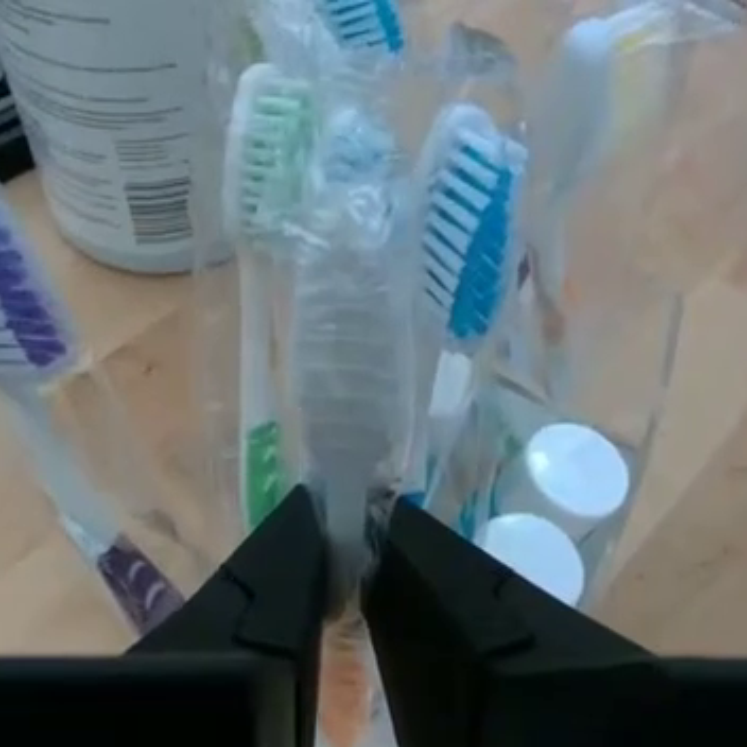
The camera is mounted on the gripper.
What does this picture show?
A black gripper reaches in among several toothbrushes in clear plastic wrapping, with a white container behind them and a wooden-looking surface below.
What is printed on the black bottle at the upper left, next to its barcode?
The container at the upper left is white, not black, and it has lines of small dark text near its barcode.
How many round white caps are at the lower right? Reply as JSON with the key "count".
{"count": 2}
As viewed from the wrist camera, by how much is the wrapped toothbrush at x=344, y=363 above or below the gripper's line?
Seen from the wrist camera, the wrapped toothbrush at x=344, y=363 sits off the gripper axis vertically, at 2.8 centimeters up.
